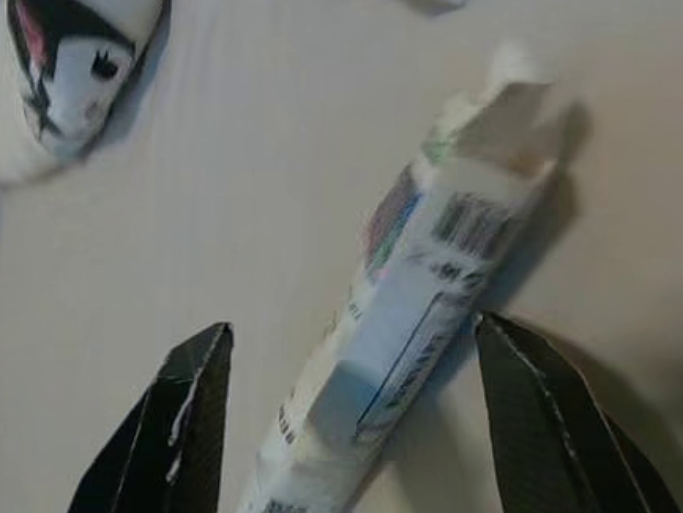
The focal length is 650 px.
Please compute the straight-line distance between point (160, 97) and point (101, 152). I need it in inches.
3.9
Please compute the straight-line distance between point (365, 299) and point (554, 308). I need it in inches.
1.2
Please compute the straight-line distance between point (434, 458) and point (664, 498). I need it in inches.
2.3
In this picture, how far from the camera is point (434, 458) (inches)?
5.0
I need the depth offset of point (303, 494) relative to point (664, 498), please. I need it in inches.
2.5
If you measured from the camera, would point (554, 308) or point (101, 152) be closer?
point (554, 308)
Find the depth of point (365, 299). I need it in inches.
4.2
